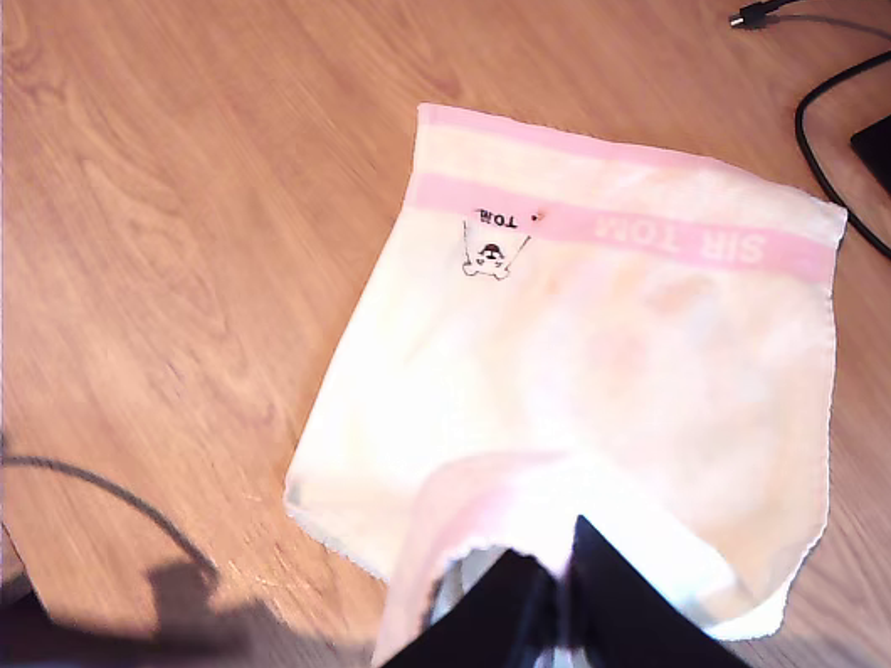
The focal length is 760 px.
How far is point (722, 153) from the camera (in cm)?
41.0
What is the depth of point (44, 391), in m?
0.337
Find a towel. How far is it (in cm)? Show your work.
Pixel: (589, 334)
Edge pixels: (330, 366), (827, 463)
Size in pixels = sqrt((827 - 330)**2 + (463 - 366)**2) = 506 px
True size ~ 23.7 cm
Distance from the camera = focal length * true size / size in pixels = 760 * 23.7 / 506 = 35.6 cm
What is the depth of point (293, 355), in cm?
35.3
